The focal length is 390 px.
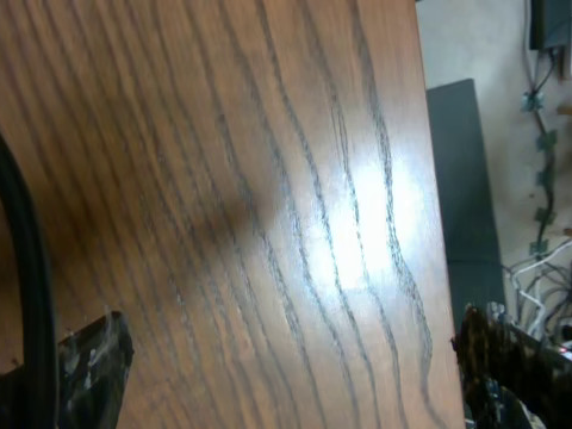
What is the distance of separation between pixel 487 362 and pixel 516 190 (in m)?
1.338

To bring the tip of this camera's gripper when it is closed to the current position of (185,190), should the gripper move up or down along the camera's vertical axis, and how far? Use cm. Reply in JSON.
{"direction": "up", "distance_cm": 4.3}

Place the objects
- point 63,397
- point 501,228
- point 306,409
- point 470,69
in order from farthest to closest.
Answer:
point 501,228, point 470,69, point 306,409, point 63,397

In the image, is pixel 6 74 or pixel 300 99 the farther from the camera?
pixel 300 99

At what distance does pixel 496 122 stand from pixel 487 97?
82 millimetres

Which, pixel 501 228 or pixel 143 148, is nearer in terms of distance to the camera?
pixel 143 148

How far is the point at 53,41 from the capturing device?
0.110m

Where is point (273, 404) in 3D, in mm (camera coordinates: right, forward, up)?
(-5, 156, -77)

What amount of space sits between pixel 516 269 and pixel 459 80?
0.667 meters

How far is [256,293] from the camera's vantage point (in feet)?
0.472

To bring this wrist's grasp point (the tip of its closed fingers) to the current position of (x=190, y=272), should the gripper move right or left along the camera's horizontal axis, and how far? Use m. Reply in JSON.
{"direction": "left", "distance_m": 0.033}

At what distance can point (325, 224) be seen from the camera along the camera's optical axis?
0.146m

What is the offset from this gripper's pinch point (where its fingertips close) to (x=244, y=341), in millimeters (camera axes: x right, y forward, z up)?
(-16, 51, -14)

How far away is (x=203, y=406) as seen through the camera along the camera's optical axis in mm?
146

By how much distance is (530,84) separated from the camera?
3.866 ft

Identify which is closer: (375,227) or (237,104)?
(237,104)

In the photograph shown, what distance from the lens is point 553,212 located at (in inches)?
51.06

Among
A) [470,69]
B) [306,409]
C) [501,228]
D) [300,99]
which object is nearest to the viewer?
[300,99]

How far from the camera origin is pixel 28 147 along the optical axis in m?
0.113

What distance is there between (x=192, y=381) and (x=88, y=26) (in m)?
0.123

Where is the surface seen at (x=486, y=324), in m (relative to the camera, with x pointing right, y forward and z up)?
(0.048, 0.091, -0.026)

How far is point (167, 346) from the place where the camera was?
5.42 inches

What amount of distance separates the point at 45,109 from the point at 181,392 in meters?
0.106

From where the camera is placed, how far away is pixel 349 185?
14.6cm

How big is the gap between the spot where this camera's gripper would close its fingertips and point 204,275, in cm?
5.2

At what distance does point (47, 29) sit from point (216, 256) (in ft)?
0.278

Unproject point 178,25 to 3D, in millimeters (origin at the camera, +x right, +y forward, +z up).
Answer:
(-33, 118, 58)
